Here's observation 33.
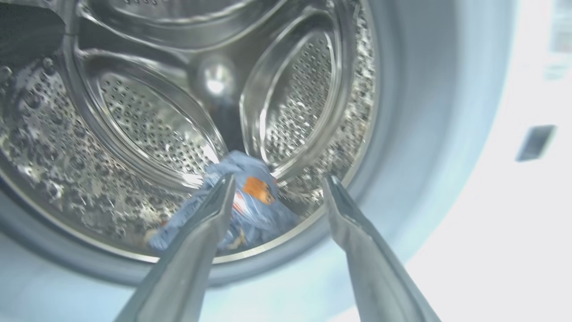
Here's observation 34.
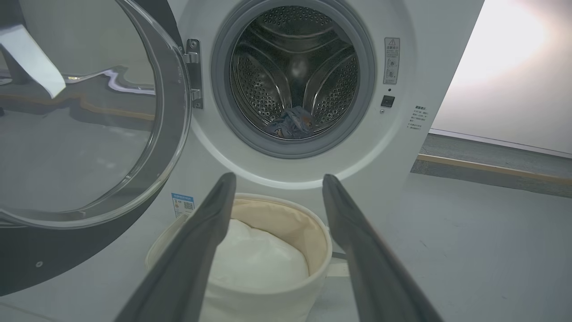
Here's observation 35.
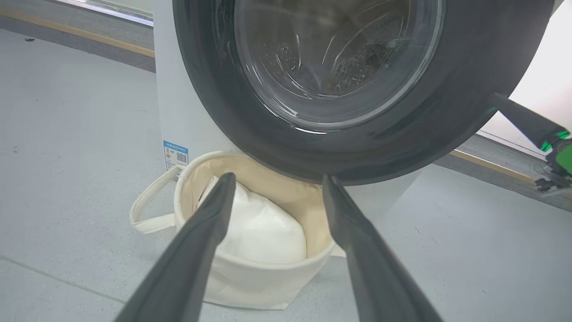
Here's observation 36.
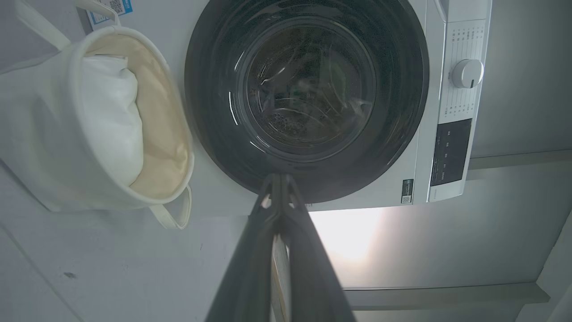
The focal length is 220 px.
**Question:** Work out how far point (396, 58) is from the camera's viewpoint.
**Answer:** 384 mm

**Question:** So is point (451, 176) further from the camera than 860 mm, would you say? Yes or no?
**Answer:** No

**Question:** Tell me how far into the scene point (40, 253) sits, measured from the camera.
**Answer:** 372 mm

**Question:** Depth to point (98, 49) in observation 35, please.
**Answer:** 1160 mm

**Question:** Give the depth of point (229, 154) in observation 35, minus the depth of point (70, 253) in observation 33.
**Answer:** 309 mm

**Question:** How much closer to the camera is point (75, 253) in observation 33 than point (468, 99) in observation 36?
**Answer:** 214 mm

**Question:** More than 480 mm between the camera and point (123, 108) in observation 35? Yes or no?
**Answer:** Yes

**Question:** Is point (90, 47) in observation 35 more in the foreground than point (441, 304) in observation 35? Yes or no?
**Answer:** No

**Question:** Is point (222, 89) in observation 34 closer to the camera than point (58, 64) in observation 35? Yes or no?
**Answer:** Yes

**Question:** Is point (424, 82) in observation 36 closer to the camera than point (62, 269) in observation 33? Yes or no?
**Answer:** No

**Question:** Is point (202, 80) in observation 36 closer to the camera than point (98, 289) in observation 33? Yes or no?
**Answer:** No

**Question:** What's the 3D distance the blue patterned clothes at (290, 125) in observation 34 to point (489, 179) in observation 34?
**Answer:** 1233 mm

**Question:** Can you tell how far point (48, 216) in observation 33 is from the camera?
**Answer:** 193 mm

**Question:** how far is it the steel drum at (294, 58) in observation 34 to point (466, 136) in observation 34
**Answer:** 1294 mm

